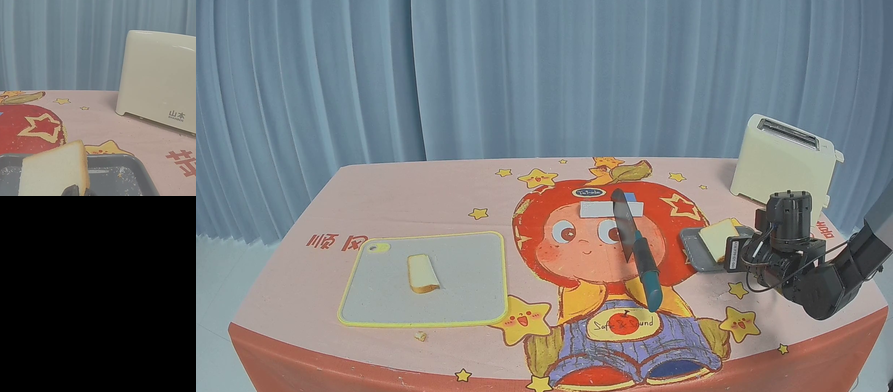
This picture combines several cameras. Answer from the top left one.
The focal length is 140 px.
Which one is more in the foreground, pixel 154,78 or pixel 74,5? pixel 154,78
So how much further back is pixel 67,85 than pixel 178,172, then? 77.3 centimeters
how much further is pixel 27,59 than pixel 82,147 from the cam 69.9 centimeters
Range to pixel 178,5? 89.6 centimeters
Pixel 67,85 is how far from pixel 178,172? 84.4 centimeters
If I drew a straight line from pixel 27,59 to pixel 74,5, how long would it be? 42.9 centimeters
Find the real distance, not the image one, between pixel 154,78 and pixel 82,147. 17.7 centimeters
